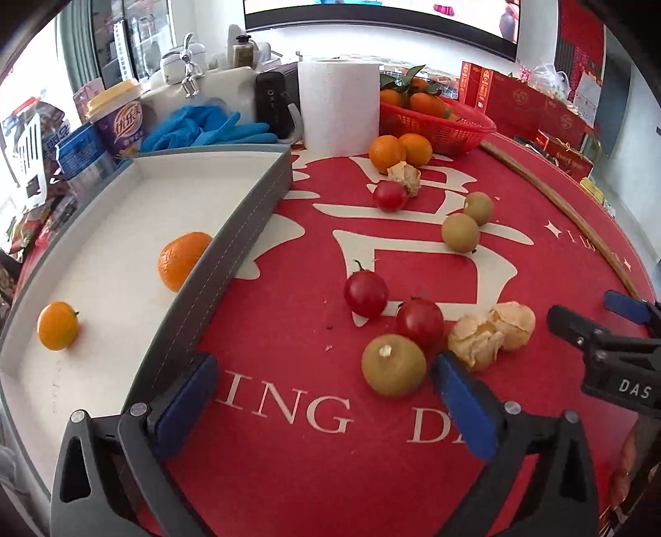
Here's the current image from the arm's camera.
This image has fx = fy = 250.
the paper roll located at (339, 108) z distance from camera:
7 in
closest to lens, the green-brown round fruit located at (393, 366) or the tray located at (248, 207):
the green-brown round fruit
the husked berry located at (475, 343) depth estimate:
4 in
